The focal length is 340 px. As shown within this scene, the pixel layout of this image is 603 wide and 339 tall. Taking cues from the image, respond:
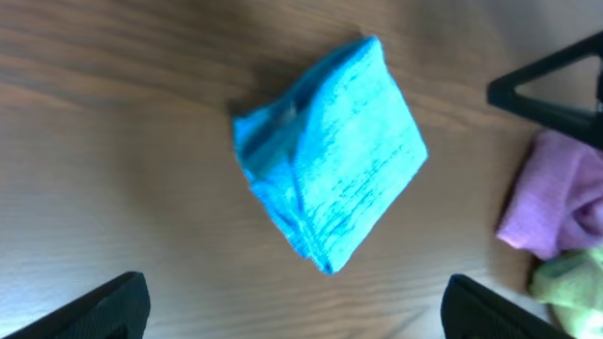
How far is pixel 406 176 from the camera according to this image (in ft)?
0.929

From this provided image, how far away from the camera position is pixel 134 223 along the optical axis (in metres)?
0.213

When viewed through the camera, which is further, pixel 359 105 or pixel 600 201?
pixel 600 201

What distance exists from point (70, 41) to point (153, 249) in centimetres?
13.8

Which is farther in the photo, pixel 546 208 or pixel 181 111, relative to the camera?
pixel 546 208

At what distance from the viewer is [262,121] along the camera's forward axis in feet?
0.809

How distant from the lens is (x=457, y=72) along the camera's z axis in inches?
14.58

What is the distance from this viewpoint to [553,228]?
1.269 ft

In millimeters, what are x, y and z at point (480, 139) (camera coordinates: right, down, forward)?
(203, -34, 386)

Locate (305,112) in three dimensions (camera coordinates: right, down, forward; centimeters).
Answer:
(0.2, -3.9, 22.9)

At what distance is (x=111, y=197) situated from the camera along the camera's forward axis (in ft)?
0.679

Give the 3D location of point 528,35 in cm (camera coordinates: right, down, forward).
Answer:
(29.5, -17.4, 44.2)

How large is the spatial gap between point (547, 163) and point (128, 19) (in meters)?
0.447

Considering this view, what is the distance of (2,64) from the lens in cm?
18.3

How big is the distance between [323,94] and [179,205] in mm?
123

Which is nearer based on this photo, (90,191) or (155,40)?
(90,191)

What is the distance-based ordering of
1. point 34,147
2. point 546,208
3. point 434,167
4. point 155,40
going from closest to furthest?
point 34,147
point 155,40
point 434,167
point 546,208

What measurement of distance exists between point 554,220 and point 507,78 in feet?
0.844

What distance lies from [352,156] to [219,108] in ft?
0.337

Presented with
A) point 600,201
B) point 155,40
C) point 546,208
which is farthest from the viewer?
point 600,201

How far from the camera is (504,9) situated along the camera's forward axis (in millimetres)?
417

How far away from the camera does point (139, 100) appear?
0.216m

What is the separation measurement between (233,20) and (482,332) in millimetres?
245
